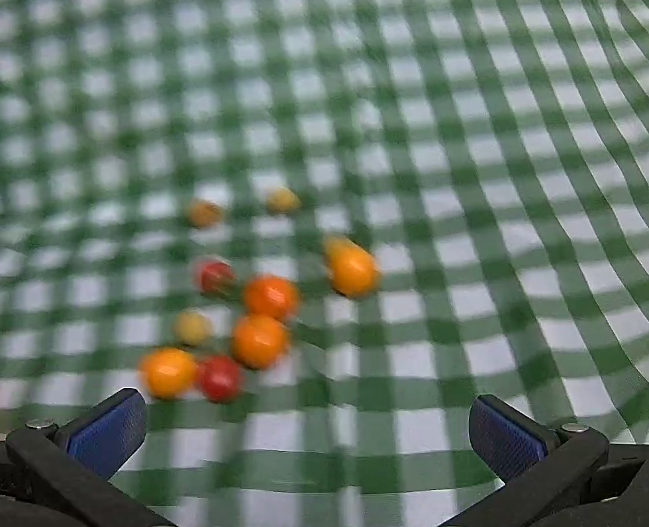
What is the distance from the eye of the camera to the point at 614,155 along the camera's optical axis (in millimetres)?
457

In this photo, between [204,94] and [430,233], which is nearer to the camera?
[430,233]

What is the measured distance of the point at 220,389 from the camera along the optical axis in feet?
1.070

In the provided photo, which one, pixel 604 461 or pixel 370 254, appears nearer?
pixel 604 461

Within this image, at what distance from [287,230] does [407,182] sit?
127 mm

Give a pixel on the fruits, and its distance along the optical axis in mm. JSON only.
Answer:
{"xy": [260, 342], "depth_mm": 345}

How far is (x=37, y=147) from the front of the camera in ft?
1.711

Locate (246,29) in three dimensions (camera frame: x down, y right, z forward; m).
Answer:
(-0.279, -0.091, 0.537)

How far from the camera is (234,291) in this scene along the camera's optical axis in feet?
1.367

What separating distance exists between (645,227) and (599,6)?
0.330m

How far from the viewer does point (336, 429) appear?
0.967ft

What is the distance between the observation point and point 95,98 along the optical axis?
0.523 metres

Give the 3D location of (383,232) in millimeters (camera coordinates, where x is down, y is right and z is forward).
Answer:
(-29, 54, 451)

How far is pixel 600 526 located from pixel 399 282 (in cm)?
35.9

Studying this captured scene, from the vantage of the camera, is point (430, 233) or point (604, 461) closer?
point (604, 461)

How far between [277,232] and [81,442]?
38.4 cm

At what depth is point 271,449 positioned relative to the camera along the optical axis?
0.289m

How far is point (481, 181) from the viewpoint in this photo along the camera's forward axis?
47.1cm
